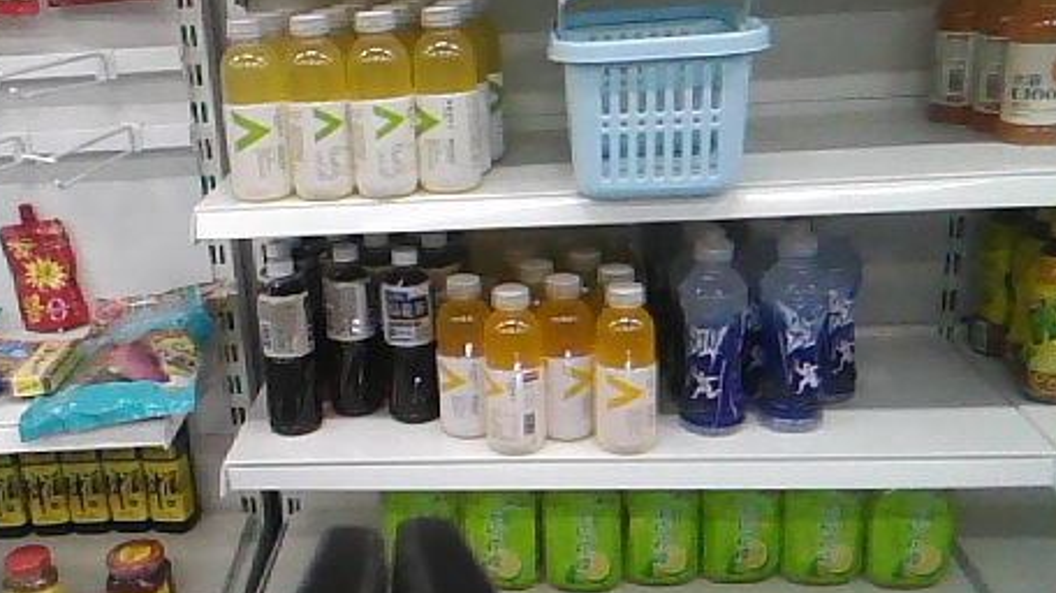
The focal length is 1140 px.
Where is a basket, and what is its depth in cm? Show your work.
Position in the image: (654, 77)
Edges: (567, 92), (749, 77)
Size in pixels = √((749 - 567)² + (92 - 77)²) = 183 px
Actual size ≈ 16.3 cm
Depth = focal length · actual size / size in pixels = 1140 · 16.3 / 183 = 101.5 cm
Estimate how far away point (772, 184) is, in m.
1.117
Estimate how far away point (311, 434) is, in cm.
134.7
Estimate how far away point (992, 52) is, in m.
1.218
